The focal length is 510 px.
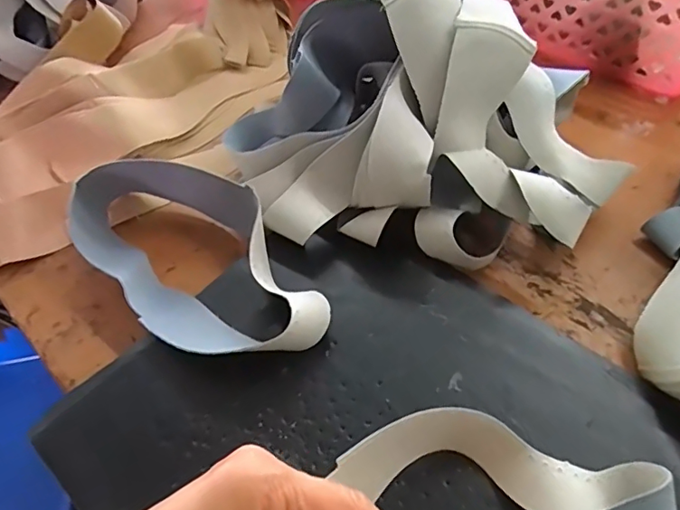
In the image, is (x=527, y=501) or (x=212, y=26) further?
(x=212, y=26)

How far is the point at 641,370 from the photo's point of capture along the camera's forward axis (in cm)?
37.3

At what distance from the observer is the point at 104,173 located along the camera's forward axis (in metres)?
0.470

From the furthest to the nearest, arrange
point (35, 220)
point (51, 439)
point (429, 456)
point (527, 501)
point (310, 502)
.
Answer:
point (35, 220), point (51, 439), point (429, 456), point (527, 501), point (310, 502)

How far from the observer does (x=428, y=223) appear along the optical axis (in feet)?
1.392

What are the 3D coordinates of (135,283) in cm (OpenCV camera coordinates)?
(-17.0, 2.4, 42.5)

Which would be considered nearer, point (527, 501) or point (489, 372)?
point (527, 501)

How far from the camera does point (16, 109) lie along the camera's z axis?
51.0cm

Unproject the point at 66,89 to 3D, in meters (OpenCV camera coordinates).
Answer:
(-0.279, -0.168, 0.521)

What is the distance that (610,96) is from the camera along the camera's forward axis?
57.9cm

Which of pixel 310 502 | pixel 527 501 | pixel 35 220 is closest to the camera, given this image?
pixel 310 502

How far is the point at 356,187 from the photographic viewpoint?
426 millimetres

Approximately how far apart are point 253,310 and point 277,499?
24.1 cm

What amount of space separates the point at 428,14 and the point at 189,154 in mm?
300

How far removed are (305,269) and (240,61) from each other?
1.116ft

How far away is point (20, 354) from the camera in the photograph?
3.750 ft

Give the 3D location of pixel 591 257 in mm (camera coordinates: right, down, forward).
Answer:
(221, 2, 448)

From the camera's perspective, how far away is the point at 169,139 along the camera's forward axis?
1.836ft

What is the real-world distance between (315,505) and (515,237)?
0.343 metres

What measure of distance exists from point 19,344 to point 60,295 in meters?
0.839

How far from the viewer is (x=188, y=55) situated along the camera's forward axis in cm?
62.6

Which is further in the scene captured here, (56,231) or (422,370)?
(56,231)

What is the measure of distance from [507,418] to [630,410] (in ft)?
0.274
